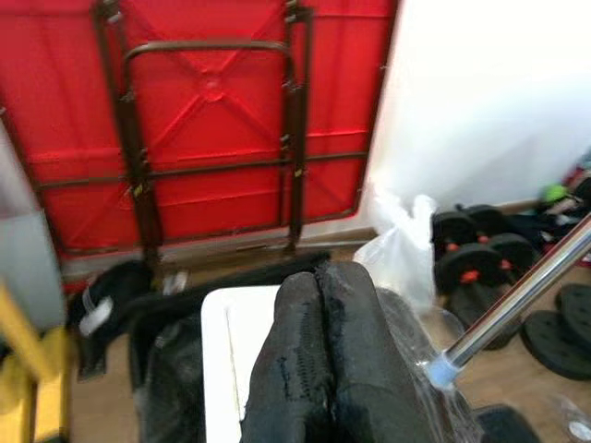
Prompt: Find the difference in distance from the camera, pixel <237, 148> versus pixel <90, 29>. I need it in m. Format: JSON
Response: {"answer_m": 0.229}

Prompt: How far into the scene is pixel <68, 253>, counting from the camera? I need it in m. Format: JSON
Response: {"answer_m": 0.935}

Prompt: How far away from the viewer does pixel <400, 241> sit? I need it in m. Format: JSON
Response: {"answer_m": 1.112}

